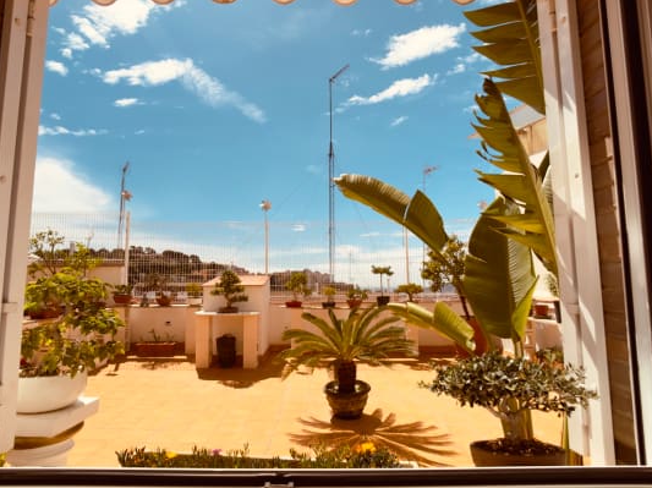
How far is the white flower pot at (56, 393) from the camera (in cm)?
173.5
